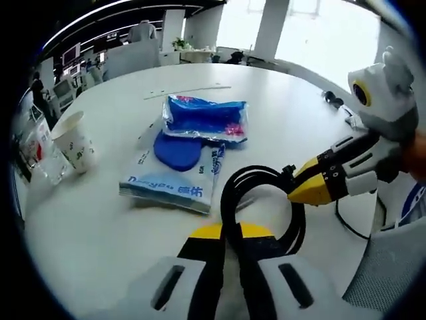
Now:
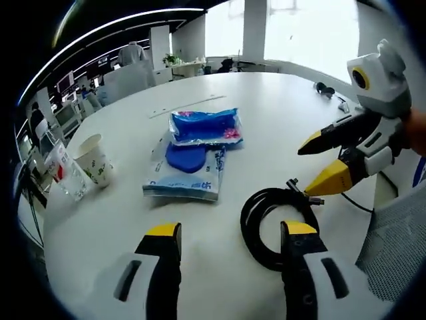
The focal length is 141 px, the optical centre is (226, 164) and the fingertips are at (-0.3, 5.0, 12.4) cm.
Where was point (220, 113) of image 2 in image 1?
[225, 104]
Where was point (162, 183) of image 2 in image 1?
[142, 182]
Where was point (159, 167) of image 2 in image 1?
[143, 159]
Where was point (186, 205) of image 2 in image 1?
[171, 212]
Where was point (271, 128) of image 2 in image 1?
[277, 131]
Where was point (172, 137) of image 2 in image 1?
[164, 124]
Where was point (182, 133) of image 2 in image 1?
[176, 120]
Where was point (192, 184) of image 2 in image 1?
[180, 187]
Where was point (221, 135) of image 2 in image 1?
[222, 129]
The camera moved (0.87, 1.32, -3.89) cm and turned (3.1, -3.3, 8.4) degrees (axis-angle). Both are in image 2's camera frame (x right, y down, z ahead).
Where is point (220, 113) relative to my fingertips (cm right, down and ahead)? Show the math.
Same point in image 1: (225, 104)
Lens distortion: small
Without the rotation = (225, 104) rotated by (-3.1, 3.3, -8.4) degrees = (225, 113)
Shift in x = 225 - 220 = 5 px, too small to triangulate
Depth by eye ≈ 26.3 cm
Right of the camera ≈ -1.1 cm
Down from the camera ≈ -9.9 cm
From the fingertips = (right, down, depth) - fingertips = (-1.1, -9.9, 26.3) - (-0.3, 5.0, 12.4) = (-0.8, -14.9, 13.9) cm
Would the fingertips close on that exact spot? no
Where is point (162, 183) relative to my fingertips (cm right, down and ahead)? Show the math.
Same point in image 1: (142, 182)
Lens distortion: too large to triangulate
Depth by eye ≈ 18.5 cm
Right of the camera ≈ -9.1 cm
Down from the camera ≈ 2.8 cm
From the fingertips = (right, down, depth) - fingertips = (-9.1, 2.8, 18.5) - (-0.3, 5.0, 12.4) = (-8.8, -2.2, 6.1) cm
Would the fingertips close on that exact spot? no
